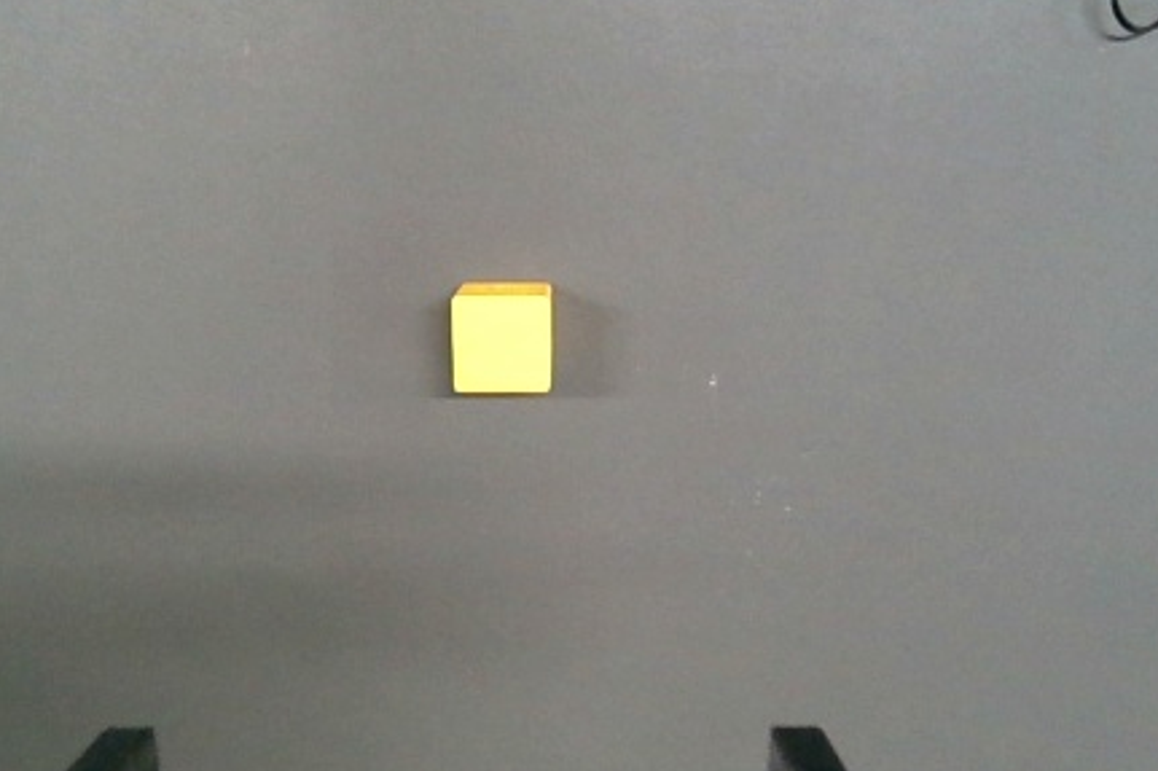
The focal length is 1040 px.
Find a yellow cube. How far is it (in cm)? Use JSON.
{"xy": [501, 318], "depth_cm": 52.8}
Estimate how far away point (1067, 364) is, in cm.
56.6
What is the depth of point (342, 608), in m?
0.62
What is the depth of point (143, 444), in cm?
60.4
